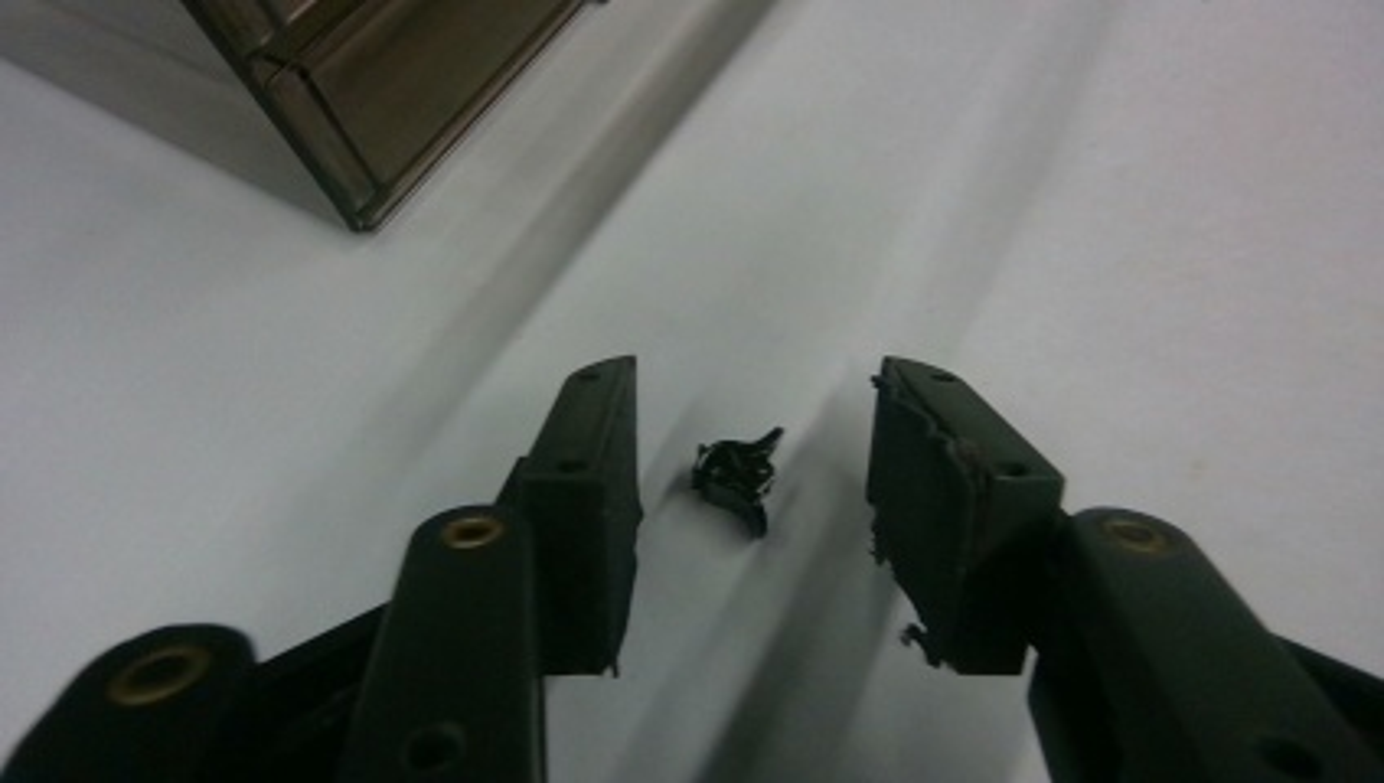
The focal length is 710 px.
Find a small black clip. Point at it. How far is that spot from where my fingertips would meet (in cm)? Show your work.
Where the fingertips would meet: at (752, 439), depth ≈ 11.4 cm
Small black clip: at (742, 481), depth ≈ 10.8 cm
Forward = object depth − fingertip depth = 10.8 − 11.4 = -0.6 cm
Right of the fingertips ≈ -0.2 cm
Down from the fingertips ≈ 0.6 cm
Total distance = √(forward² + right² + down²) = √((-0.6)² + (-0.2)² + 0.6²) = 0.9 cm
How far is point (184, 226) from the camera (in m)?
0.142
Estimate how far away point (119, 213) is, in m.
0.145
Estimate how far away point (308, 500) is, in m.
0.116
